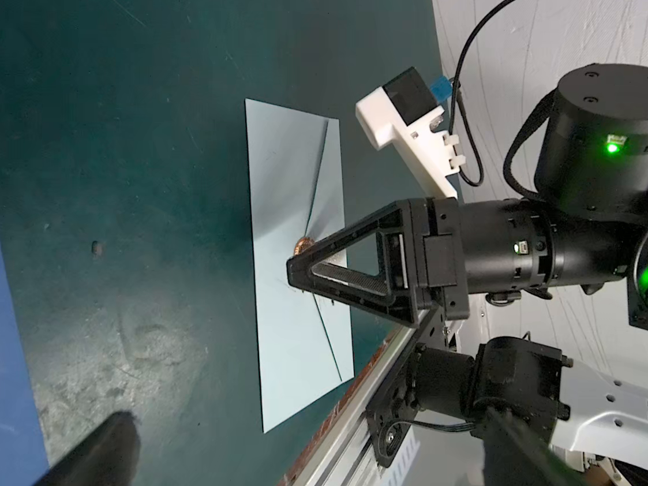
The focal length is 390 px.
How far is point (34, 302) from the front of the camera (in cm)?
16.7

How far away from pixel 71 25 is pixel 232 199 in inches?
4.75

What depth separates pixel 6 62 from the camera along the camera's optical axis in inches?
6.12

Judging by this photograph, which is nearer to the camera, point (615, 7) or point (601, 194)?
point (601, 194)

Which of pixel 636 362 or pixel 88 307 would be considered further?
pixel 636 362

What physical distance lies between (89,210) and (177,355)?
89mm

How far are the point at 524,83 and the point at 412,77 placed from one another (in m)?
0.405

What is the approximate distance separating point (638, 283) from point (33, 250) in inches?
12.00

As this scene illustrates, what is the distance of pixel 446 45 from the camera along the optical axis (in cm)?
59.3

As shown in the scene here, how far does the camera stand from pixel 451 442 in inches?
22.08

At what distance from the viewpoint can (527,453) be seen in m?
0.084

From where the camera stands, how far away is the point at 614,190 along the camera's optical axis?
202mm

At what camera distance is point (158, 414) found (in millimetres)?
216

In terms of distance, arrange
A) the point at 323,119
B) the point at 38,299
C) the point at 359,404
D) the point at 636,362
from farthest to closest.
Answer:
the point at 636,362
the point at 359,404
the point at 323,119
the point at 38,299

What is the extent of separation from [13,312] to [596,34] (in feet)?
2.121

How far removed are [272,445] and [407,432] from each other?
220mm

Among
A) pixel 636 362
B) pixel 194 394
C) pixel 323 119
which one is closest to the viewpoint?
pixel 194 394

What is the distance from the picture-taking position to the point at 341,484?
35.6cm

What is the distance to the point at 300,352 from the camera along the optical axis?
31.2 centimetres

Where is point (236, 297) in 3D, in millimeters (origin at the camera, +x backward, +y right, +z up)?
(-258, -58, -33)

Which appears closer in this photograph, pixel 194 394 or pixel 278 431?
pixel 194 394

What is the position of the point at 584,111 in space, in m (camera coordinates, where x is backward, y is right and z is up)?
(-0.189, 0.127, 0.061)

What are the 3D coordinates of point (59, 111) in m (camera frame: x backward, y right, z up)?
(-0.172, -0.122, 0.057)
